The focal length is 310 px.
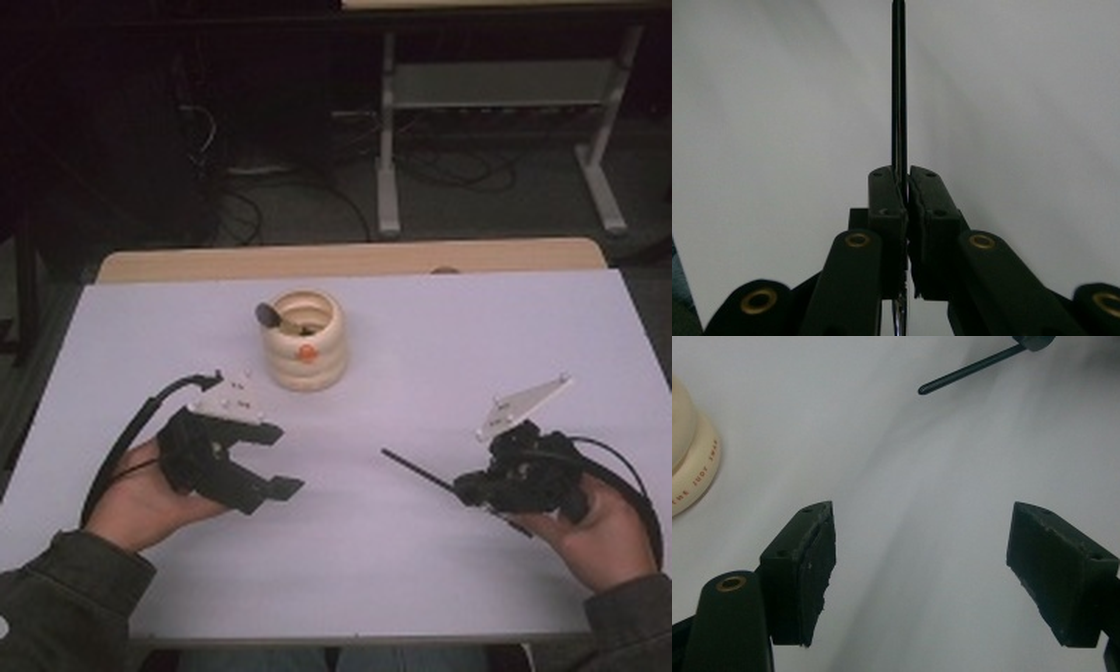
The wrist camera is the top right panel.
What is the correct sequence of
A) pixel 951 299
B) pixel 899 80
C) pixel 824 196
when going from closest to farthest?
pixel 951 299 → pixel 899 80 → pixel 824 196

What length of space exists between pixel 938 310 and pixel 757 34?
217 mm

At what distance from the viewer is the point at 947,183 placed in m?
0.168

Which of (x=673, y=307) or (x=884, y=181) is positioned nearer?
(x=884, y=181)

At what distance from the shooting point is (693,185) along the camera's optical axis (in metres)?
0.178

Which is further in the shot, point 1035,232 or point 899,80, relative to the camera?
point 1035,232

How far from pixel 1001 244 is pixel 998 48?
0.160m

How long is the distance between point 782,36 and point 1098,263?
0.766 feet

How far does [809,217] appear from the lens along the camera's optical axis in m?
0.166

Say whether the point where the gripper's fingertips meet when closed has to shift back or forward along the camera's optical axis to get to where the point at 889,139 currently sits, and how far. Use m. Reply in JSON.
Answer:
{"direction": "forward", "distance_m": 0.066}

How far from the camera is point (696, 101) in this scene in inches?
7.83

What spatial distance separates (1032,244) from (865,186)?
0.089m

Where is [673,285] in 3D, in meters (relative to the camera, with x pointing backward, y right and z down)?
(-0.240, -0.187, 0.099)

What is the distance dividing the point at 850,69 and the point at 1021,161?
118mm

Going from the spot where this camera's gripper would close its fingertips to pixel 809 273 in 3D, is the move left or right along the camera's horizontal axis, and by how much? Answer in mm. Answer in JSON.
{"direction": "left", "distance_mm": 44}

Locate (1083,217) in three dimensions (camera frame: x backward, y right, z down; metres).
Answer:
(-0.157, 0.091, 0.024)

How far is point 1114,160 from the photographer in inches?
6.53

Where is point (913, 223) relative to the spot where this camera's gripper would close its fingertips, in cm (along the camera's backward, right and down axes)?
(2.8, 0.5, 0.9)

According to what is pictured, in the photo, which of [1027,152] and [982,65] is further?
[982,65]

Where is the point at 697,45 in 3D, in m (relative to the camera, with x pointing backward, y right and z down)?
(-0.216, -0.149, -0.092)

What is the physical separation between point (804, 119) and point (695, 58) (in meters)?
0.107

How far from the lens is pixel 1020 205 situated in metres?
0.161

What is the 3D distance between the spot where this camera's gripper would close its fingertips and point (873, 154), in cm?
6.6

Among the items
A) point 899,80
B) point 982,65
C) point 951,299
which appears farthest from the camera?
point 982,65

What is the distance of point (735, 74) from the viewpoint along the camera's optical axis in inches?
8.04

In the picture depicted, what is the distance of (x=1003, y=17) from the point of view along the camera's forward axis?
7.99 inches

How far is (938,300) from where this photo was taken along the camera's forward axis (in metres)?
0.078
